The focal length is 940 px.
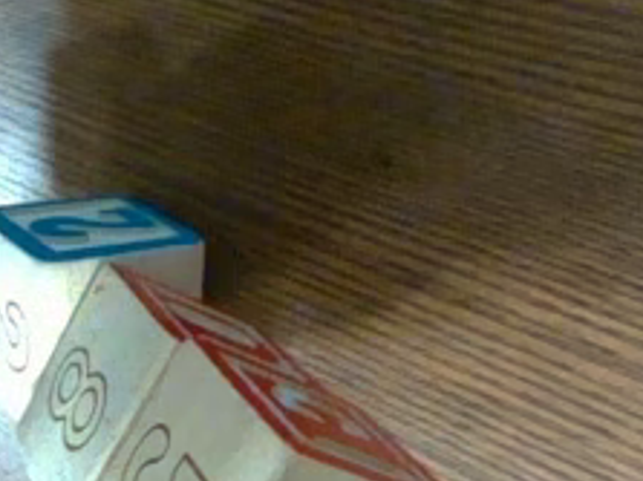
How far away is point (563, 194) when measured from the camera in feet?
0.42

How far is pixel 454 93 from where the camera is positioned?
135 mm

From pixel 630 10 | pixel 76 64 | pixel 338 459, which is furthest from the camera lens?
pixel 76 64

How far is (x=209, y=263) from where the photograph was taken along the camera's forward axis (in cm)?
16.8

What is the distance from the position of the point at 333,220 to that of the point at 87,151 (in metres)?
0.06

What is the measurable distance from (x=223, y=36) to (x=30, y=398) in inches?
2.61

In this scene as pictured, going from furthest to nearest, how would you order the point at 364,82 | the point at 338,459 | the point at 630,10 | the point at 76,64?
the point at 76,64, the point at 364,82, the point at 630,10, the point at 338,459

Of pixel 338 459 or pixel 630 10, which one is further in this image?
pixel 630 10

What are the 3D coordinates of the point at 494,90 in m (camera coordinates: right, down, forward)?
(0.024, -0.021, 0.132)

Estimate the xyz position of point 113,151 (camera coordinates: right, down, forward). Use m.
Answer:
(-0.039, -0.017, 0.175)

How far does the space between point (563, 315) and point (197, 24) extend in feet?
0.25

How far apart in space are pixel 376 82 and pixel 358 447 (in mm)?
59

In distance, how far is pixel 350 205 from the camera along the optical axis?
0.15 meters

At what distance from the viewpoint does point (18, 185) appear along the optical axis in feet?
0.63

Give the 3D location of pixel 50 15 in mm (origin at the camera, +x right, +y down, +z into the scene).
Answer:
(-52, -42, 178)

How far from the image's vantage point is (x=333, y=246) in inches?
5.99

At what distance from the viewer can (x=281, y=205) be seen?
156 millimetres

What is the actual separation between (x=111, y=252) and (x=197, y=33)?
4.0cm

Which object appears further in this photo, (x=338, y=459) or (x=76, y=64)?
(x=76, y=64)

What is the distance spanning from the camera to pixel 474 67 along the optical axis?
0.436ft

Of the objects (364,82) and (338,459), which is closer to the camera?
(338,459)

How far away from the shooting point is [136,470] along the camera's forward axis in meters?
0.11
